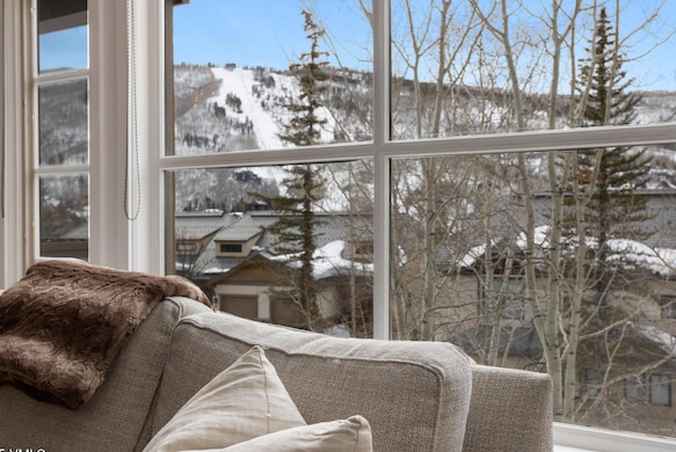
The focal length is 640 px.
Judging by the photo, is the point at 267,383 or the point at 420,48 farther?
the point at 420,48

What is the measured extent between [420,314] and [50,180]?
1634mm

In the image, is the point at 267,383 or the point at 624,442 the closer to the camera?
the point at 267,383

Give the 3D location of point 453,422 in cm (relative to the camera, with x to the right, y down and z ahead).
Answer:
(18, 31, 102)

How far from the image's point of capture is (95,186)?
226cm

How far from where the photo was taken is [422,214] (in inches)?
65.7

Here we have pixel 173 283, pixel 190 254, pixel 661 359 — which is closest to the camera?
pixel 661 359

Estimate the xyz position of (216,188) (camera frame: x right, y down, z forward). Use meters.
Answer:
(-0.40, -0.12, 2.08)

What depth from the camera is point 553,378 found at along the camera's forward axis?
149 centimetres

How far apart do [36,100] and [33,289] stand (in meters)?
1.14

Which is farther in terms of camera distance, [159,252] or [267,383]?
[159,252]

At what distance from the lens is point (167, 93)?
2232mm

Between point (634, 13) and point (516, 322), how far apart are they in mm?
746

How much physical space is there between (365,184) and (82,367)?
85cm

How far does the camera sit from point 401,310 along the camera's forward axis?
1698 millimetres

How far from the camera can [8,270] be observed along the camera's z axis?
253 cm

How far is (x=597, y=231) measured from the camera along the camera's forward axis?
4.71 ft

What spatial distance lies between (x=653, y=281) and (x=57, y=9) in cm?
228

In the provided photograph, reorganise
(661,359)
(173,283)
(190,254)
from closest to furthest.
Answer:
(661,359)
(173,283)
(190,254)

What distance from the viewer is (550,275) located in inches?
58.7

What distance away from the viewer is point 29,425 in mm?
1441

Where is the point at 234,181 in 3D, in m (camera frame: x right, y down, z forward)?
(-0.33, -0.14, 2.03)

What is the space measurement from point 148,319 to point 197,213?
66cm
